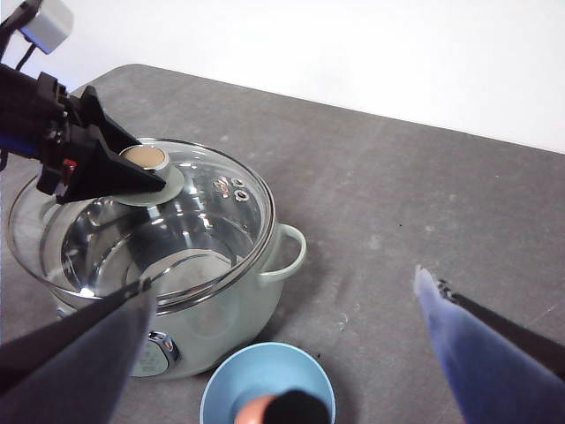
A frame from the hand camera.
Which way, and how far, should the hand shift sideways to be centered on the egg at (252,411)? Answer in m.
left by 0.034 m
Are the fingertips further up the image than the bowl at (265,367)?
yes
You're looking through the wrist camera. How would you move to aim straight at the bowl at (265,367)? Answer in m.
left by 0.024 m, then down by 0.224 m
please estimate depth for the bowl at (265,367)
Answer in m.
0.408 m
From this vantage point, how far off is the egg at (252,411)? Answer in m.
0.369 m
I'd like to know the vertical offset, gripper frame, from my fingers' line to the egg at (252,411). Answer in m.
down by 0.233 m
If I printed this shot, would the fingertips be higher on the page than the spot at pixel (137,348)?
yes
